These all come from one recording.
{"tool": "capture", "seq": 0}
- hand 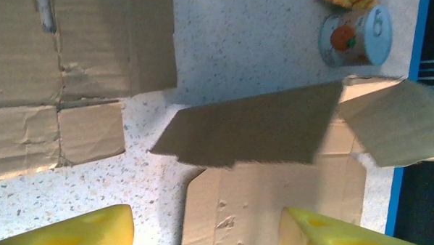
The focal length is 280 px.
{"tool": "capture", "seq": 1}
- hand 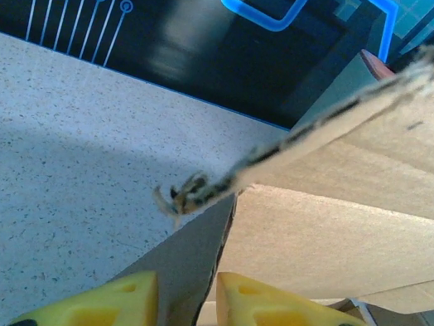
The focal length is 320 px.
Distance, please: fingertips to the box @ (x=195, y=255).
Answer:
The fingertips are 1 centimetre from the box @ (x=195, y=255).
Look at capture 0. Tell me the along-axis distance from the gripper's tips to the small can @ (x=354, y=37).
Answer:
29 centimetres ahead.
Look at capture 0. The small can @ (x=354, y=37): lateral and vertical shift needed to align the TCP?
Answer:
Correction is 18 centimetres right and 0 centimetres up.
